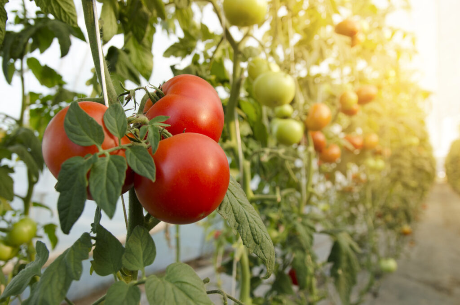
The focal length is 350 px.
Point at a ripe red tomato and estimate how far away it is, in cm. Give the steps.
Location: (70, 149)
Edge pixels: (43, 136), (124, 151)
Span in pixels = sqrt((124 - 43)^2 + (151 - 136)^2) = 82 px
True span ≈ 5.9 cm
Depth = focal length * true span / span in pixels = 350 * 5.9 / 82 = 25.2 cm
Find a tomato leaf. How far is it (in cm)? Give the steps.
Location: (247, 225)
Edge pixels: (230, 177), (272, 271)
Span in pixels = sqrt((272 - 230)^2 + (271 - 177)^2) = 103 px
True span ≈ 9.0 cm
Depth = focal length * true span / span in pixels = 350 * 9.0 / 103 = 30.6 cm
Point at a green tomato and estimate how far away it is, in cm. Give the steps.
Location: (274, 88)
Edge pixels: (254, 89), (294, 88)
Span in pixels = sqrt((294 - 254)^2 + (89 - 88)^2) = 40 px
True span ≈ 7.5 cm
Depth = focal length * true span / span in pixels = 350 * 7.5 / 40 = 65.6 cm
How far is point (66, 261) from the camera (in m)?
0.245
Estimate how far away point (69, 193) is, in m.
0.225
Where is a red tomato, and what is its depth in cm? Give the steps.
Location: (185, 179)
Edge pixels: (152, 215), (217, 144)
Span in pixels = sqrt((217 - 152)^2 + (215 - 144)^2) = 96 px
True span ≈ 7.2 cm
Depth = focal length * true span / span in pixels = 350 * 7.2 / 96 = 26.2 cm
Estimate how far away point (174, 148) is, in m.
0.263
